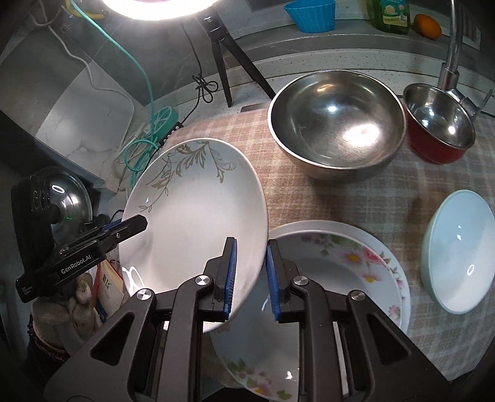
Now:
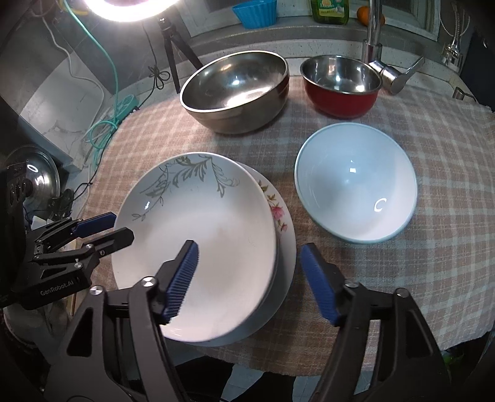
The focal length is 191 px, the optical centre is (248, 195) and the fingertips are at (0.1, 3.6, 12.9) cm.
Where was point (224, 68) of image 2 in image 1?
[320, 90]
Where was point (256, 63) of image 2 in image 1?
[357, 87]
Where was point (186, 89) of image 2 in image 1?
[275, 116]
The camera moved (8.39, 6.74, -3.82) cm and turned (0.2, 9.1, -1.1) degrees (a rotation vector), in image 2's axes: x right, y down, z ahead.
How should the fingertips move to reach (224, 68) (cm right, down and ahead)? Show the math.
Match in image 1: (320, 90)
Lens distortion: too large to triangulate
Depth ≈ 24.4 cm
Right of the camera ≈ -3.7 cm
Down from the camera ≈ -19.4 cm
Offset = (right, down, depth) − fingertips = (-3.7, -19.4, 24.4) − (0.1, 3.6, 12.9) = (-3.8, -23.0, 11.5) cm
If I closed now, would that point be between the fingertips? no
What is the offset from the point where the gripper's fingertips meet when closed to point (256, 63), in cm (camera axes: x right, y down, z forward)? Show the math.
Match in image 1: (357, 87)
Lens distortion: too large to triangulate
Depth ≈ 22.8 cm
Right of the camera ≈ 1.2 cm
Down from the camera ≈ -19.1 cm
Offset = (right, down, depth) − fingertips = (1.2, -19.1, 22.8) − (0.1, 3.6, 12.9) = (1.1, -22.7, 9.9) cm
If I closed now, would that point be between the fingertips? no
